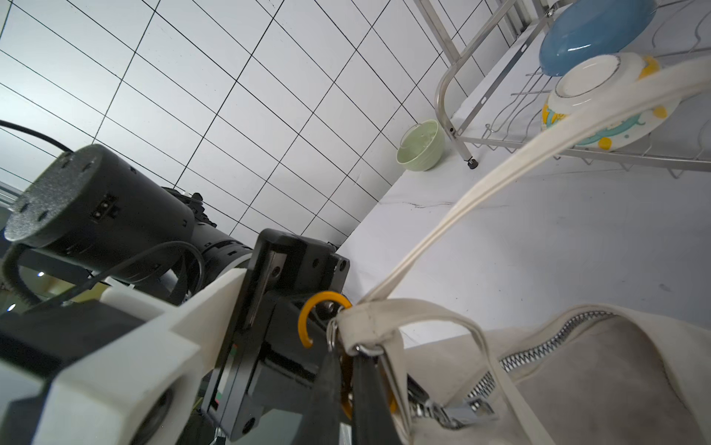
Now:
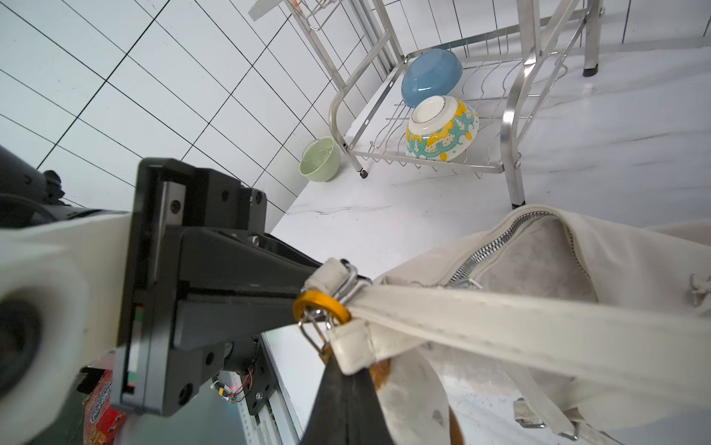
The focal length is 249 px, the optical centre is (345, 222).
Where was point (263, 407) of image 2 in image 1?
hidden
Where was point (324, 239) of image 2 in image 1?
[416, 237]
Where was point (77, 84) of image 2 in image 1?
[218, 86]
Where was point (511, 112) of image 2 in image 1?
out of view
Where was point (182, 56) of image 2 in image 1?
[294, 50]
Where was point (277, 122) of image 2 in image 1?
[377, 107]
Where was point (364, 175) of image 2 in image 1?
[474, 165]
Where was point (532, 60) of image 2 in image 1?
out of view
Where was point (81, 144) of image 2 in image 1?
[219, 136]
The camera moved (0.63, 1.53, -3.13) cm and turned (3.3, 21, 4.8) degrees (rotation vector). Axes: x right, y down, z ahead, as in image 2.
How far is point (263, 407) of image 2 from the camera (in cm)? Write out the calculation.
Match in image 1: hidden, so can't triangulate
Estimated depth ~ 44.1 cm
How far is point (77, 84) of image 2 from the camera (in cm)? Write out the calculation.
Match in image 1: (218, 86)
Lens distortion: small, but non-square pixels can throw off triangulation
Estimated depth ~ 44.7 cm
